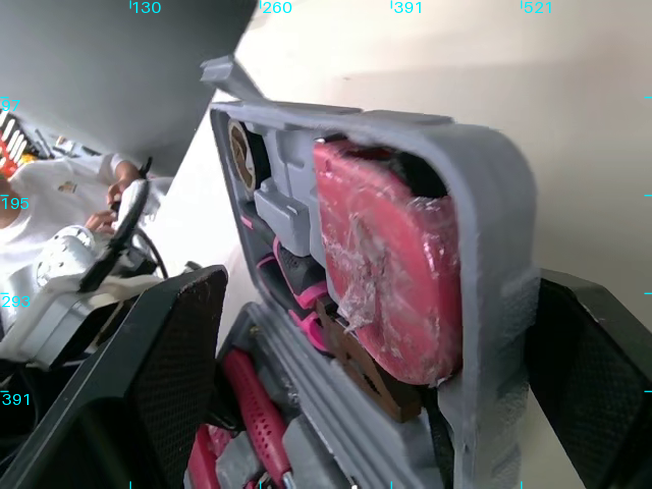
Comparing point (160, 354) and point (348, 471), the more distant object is point (348, 471).
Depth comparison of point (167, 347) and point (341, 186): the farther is point (341, 186).
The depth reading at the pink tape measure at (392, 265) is 7.8 centimetres.
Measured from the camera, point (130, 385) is 5.6 centimetres away.
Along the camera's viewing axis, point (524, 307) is 7.4 centimetres out.
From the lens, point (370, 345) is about 10.0 centimetres away.
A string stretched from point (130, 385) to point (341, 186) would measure 5.6 centimetres.
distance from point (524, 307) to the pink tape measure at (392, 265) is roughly 2.6 centimetres
